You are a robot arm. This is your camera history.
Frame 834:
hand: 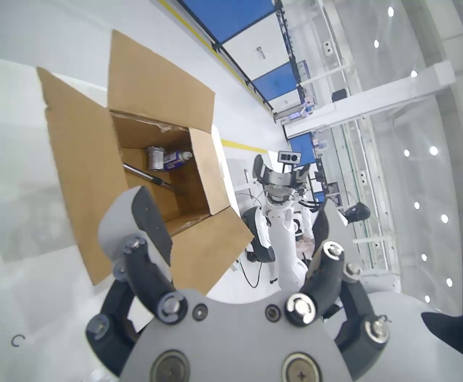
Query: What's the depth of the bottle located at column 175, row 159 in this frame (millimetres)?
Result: around 476 mm
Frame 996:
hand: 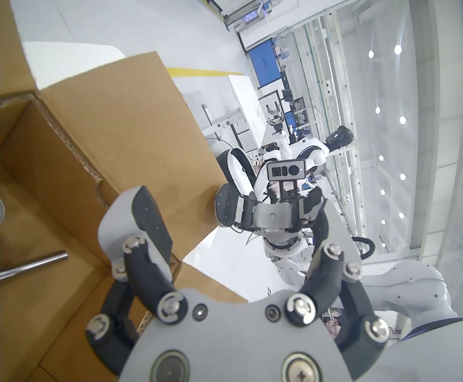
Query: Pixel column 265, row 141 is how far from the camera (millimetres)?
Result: around 2012 mm
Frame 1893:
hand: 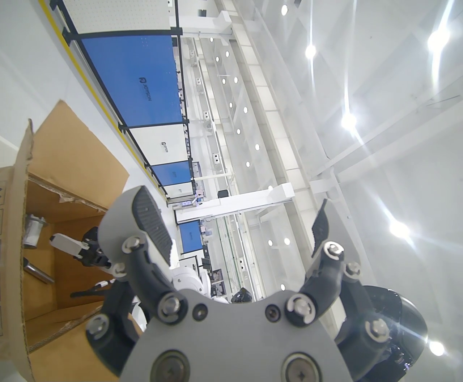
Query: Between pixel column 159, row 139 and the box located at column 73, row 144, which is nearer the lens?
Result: the box located at column 73, row 144
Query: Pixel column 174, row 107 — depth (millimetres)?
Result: around 2585 mm
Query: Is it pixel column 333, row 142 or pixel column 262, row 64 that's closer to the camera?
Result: pixel column 333, row 142
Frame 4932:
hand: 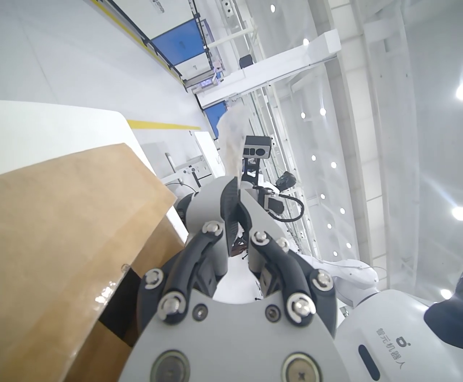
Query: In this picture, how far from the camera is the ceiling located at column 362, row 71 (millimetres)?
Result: around 3778 mm
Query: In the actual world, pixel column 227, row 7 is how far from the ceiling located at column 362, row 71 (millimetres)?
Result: around 3986 mm
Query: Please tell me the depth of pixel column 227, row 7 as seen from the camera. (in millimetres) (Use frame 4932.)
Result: around 4437 mm
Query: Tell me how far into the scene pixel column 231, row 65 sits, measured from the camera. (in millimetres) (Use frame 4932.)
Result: around 5464 mm
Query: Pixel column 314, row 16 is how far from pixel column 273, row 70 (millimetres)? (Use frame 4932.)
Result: around 1553 mm
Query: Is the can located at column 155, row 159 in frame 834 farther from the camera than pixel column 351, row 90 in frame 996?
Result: no
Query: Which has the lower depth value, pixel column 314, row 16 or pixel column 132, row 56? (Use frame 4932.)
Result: pixel column 132, row 56
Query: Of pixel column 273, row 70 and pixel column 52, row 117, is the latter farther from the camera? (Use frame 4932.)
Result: no
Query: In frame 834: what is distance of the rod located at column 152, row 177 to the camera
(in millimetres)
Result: around 474 mm
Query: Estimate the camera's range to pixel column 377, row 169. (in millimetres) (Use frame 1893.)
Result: around 3671 mm
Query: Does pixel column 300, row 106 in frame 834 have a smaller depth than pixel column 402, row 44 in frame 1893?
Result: no
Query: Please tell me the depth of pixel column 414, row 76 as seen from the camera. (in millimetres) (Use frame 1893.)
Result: around 2712 mm
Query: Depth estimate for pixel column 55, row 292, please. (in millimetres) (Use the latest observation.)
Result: around 111 mm
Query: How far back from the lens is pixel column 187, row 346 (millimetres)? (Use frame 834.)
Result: around 49 mm
